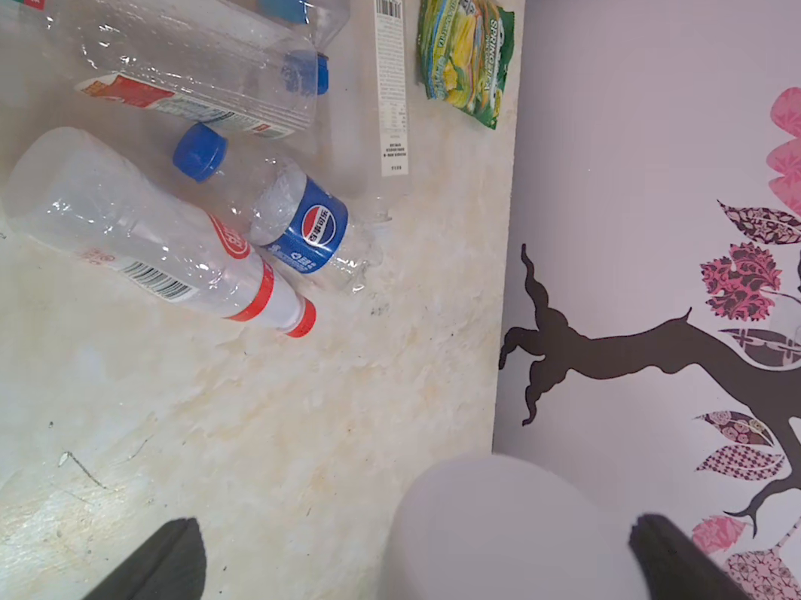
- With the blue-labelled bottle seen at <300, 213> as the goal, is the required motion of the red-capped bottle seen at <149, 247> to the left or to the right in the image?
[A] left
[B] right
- [B] right
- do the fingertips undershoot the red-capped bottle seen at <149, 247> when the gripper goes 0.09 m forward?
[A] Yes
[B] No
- [A] Yes
